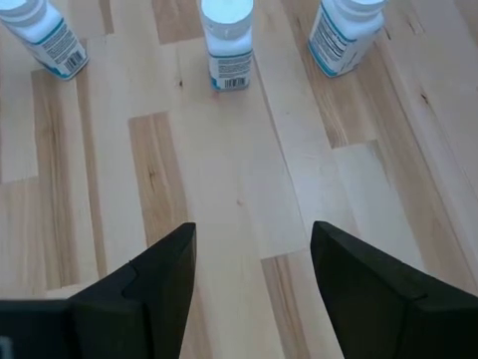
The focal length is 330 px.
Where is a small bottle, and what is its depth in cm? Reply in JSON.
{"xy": [351, 20], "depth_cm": 25.0}
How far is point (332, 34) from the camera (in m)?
0.27
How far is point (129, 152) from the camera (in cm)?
29.5
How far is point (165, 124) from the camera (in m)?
0.30
